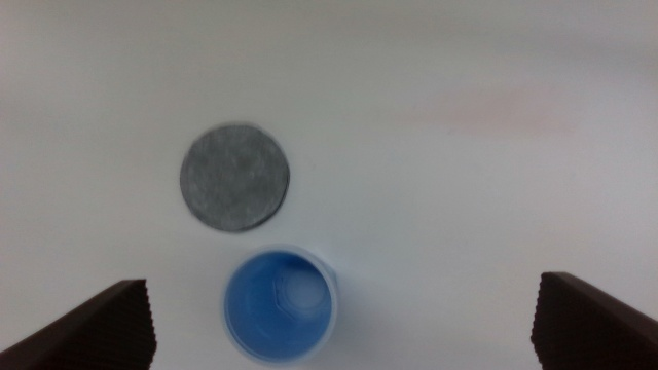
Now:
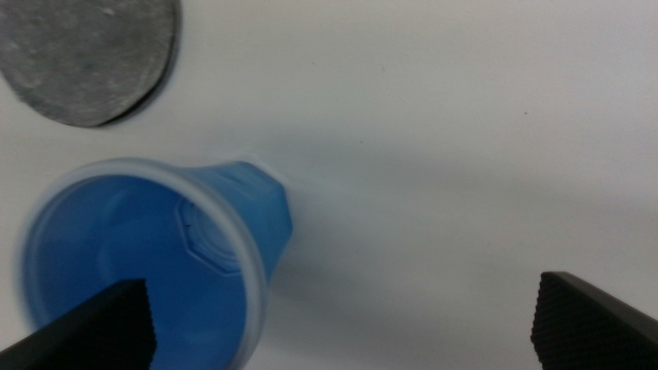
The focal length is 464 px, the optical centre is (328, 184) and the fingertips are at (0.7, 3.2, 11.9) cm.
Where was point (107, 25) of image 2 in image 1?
[250, 180]
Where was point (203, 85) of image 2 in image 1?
[297, 214]
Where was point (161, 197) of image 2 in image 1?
[272, 272]
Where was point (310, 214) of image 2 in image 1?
[349, 290]
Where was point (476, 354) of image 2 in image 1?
out of view
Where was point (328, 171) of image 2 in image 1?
[361, 265]
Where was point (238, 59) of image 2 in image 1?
[317, 202]
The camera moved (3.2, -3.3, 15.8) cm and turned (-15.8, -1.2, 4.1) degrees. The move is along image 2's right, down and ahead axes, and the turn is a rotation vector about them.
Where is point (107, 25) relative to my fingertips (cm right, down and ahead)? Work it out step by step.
In image 1: (250, 180)
Lens distortion: small
Corrected for the turn = (250, 180) rotated by (15.8, 1.2, -4.1) degrees = (252, 54)
Disparity in x = 252 − 107 = 145 px
Pixels from centre = 252 − 328 = -76 px
Depth = (focal length × move right − pixels from centre × move ahead) ÷ disparity = (464 × 3.2 − (-76) × 15.8) ÷ 145 = (1484.8 − (-1200.8)) ÷ 145 = 2685.6 ÷ 145 = 18.5 cm
Right of the camera = (x − centre x) × depth ÷ focal length = (107 − 328) × 18.5 ÷ 464 = -8.8 cm
Down from the camera = (y − centre y) × depth ÷ focal length = (25 − 184) × 18.5 ÷ 464 = -6.3 cm
From the fingertips = (right, down, depth) − fingertips = (-8.8, -6.3, 18.5) − (0.7, 3.2, 11.9) = (-9.5, -9.5, 6.6) cm
Would closing now pinch that exact spot? no
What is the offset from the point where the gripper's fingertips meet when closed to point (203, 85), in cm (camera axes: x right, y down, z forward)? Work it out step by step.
In image 1: (297, 214)
Lens distortion: small
Corrected for the turn = (297, 214) rotated by (15.8, 1.2, -4.1) degrees = (304, 87)
Disparity in x = 304 − 203 = 101 px
Pixels from centre = 304 − 328 = -24 px
Depth = (focal length × move right − pixels from centre × move ahead) ÷ disparity = (464 × 3.2 − (-24) × 15.8) ÷ 101 = (1484.8 − (-379.2)) ÷ 101 = 1864 ÷ 101 = 18.5 cm
Right of the camera = (x − centre x) × depth ÷ focal length = (203 − 328) × 18.5 ÷ 464 = -5.0 cm
Down from the camera = (y − centre y) × depth ÷ focal length = (85 − 184) × 18.5 ÷ 464 = -3.9 cm
From the fingertips = (right, down, depth) − fingertips = (-5.0, -3.9, 18.5) − (0.7, 3.2, 11.9) = (-5.7, -7.1, 6.6) cm
Would closing now pinch that exact spot? no
